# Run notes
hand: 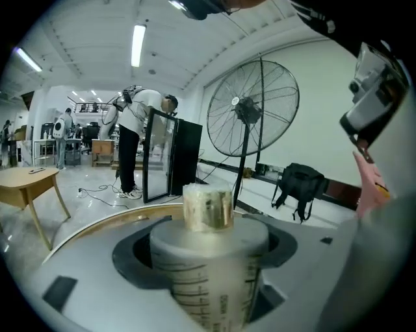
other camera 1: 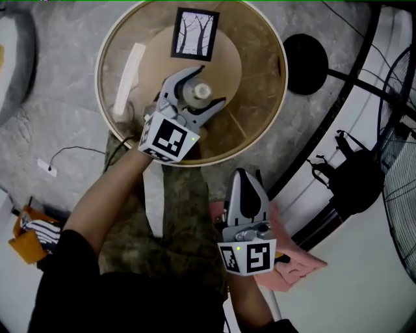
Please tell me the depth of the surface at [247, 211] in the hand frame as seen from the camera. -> 123.8 cm
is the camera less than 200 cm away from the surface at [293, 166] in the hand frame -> Yes
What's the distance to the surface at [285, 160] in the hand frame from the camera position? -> 102.5 cm
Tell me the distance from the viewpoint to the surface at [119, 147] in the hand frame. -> 88.9 cm
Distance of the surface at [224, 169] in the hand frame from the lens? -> 196.5 cm
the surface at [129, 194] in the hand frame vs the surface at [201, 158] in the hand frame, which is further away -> The surface at [201, 158] in the hand frame
